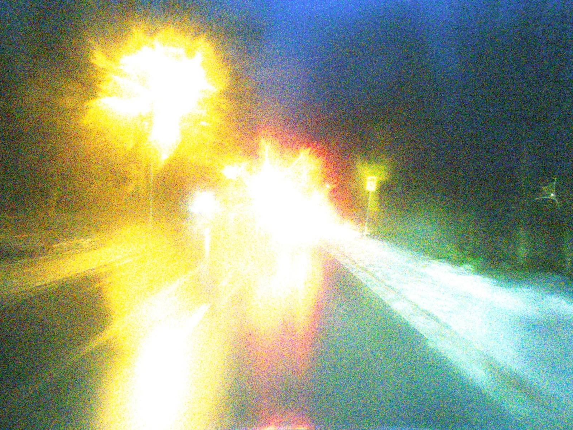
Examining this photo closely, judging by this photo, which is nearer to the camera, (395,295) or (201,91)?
(395,295)

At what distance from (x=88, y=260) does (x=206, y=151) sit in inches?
1606

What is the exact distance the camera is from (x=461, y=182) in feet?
95.2

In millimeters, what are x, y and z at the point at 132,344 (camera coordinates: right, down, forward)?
(-1755, 1399, 6635)

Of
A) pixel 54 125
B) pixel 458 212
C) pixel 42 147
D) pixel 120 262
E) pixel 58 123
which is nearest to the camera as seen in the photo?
pixel 120 262

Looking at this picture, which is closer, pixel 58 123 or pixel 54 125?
pixel 58 123

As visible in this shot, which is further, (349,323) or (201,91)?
(201,91)

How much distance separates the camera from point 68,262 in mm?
14458

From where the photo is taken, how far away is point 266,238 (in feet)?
73.6

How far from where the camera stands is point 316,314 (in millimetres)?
8713

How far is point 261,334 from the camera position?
7.32 m

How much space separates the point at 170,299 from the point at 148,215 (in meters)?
23.4

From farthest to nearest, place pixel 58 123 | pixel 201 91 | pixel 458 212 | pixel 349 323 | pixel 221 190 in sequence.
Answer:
pixel 221 190 → pixel 201 91 → pixel 458 212 → pixel 58 123 → pixel 349 323

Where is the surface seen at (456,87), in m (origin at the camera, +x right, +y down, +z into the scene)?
(4.31, -3.09, 14.56)

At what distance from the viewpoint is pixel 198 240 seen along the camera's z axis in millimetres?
58616

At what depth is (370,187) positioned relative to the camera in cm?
2639

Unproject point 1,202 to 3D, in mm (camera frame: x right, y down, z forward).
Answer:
(-9389, -388, 19309)

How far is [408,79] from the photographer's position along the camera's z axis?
1674 centimetres

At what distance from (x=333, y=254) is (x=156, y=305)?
11.8 m

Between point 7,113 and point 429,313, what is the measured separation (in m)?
14.1

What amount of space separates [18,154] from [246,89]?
1750cm

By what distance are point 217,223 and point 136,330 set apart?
5161 centimetres

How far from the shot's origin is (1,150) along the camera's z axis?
19.1 metres
